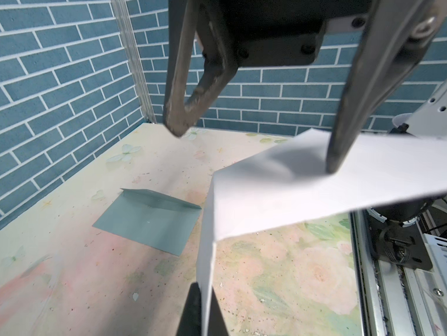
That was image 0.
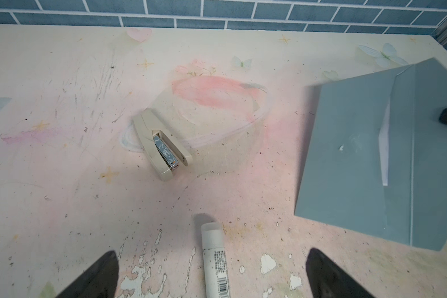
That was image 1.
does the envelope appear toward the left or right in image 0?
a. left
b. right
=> a. left
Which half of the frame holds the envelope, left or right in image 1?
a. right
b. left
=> a. right
